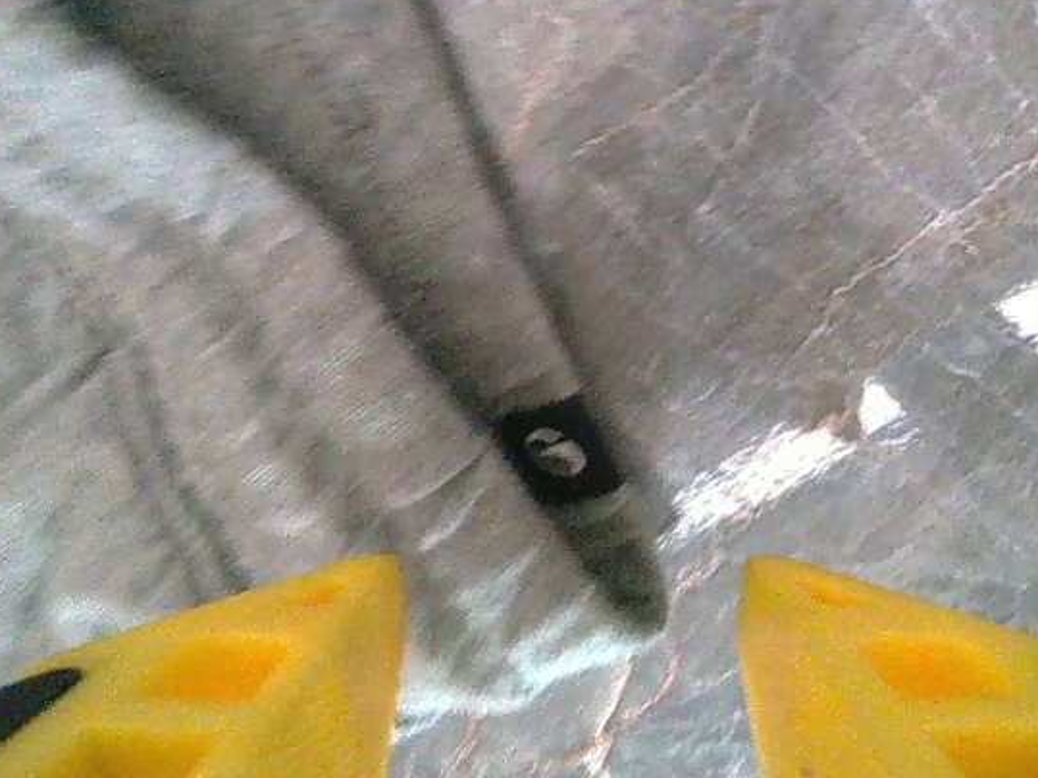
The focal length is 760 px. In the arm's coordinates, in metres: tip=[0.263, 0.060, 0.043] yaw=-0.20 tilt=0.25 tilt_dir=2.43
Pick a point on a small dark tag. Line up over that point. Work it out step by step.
Small dark tag: pixel (557, 451)
Where the gripper would land: (614, 470)
Gap right in the picture ≈ -0.009 m
Gap up in the picture ≈ 0.003 m
Picture right, in the arm's axes = (cos(yaw), sin(yaw)) = (cos(-0.20), sin(-0.20)) = (0.980, -0.199)
Picture up, in the arm's axes = (-sin(yaw), cos(yaw)) = (0.199, 0.980)
Move = gap right × picture right + gap up × picture up = -0.009 × (0.980, -0.199) + 0.003 × (0.199, 0.980) = (-0.008, 0.005) m
Target = tip + move = (0.263, 0.060) + (-0.008, 0.005) = (0.255, 0.065) m
Distance to move = √((-0.008)² + 0.005²) = 0.009 m
Lined up to begin with (within 0.02 m)? 0.009 < 0.02, so yes
